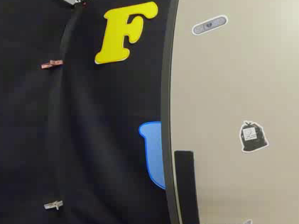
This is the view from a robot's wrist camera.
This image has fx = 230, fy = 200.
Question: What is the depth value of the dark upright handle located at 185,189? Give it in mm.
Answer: 365mm

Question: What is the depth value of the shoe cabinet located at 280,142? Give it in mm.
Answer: 289mm

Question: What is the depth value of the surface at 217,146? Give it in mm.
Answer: 339mm

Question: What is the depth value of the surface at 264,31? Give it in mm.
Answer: 310mm

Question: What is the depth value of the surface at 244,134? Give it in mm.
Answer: 317mm

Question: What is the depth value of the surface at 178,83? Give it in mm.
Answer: 379mm

